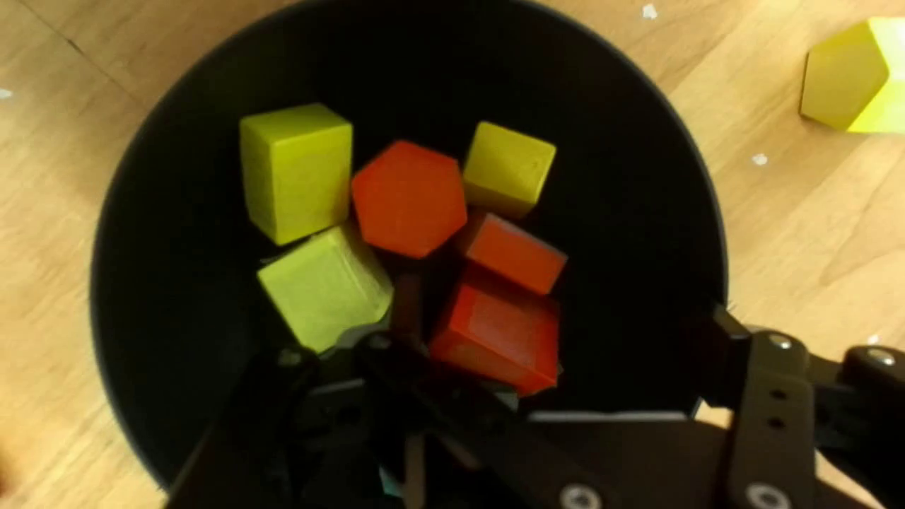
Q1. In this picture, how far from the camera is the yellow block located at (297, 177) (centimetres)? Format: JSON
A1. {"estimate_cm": 15.2}

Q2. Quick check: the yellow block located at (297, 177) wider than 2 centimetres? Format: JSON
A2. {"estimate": true}

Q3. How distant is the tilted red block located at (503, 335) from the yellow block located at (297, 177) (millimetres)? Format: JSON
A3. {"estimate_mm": 80}

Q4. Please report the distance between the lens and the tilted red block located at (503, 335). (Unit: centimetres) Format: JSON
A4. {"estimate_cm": 16.8}

